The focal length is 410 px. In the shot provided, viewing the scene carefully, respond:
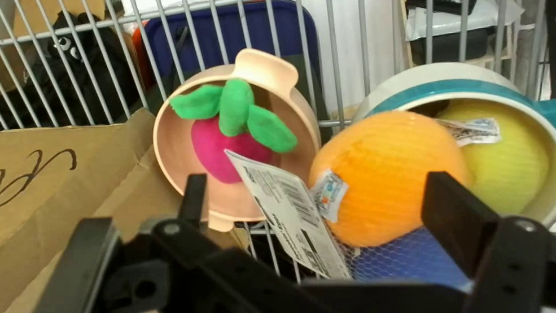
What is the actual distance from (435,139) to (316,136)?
0.260ft

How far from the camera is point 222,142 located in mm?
289

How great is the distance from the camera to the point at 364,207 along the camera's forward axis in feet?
0.695

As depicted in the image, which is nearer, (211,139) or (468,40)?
(211,139)

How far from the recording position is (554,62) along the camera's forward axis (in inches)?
30.31

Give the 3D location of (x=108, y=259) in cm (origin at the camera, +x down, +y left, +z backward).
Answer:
(2.5, 4.2, -10.0)

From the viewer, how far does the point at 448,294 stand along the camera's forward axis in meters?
0.092

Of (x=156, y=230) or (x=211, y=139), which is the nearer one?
(x=156, y=230)

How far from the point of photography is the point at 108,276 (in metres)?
0.098

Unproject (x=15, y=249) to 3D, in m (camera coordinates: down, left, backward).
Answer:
(0.049, 0.139, -0.211)

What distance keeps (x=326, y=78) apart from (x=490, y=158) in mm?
505

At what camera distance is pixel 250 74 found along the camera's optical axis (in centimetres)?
25.3

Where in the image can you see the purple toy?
(219, 148)

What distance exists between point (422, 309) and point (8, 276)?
0.209 m

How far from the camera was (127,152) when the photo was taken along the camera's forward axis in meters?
0.298

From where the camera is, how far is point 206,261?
3.67 inches

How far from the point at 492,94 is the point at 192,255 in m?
0.192

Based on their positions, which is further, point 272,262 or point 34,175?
point 272,262
